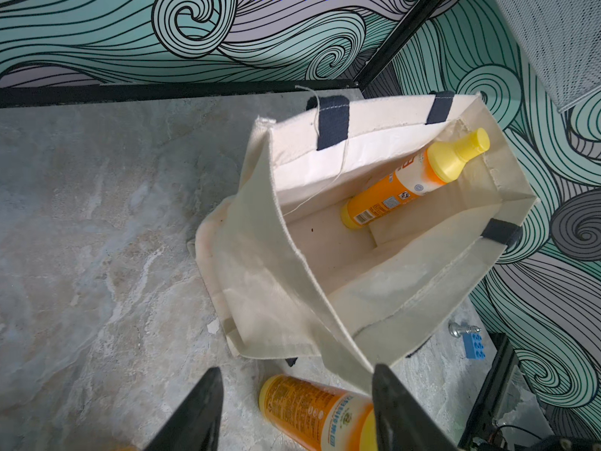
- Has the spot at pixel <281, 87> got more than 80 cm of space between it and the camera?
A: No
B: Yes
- A
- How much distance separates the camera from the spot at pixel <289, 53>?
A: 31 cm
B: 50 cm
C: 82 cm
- B
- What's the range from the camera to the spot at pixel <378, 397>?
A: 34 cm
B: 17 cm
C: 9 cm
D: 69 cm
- C
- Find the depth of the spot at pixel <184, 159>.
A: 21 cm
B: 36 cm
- B
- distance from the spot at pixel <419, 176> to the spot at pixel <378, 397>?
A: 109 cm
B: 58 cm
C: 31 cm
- C
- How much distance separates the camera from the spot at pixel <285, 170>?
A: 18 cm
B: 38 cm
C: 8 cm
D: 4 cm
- A
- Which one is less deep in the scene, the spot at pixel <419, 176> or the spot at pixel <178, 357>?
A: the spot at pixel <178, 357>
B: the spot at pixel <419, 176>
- A
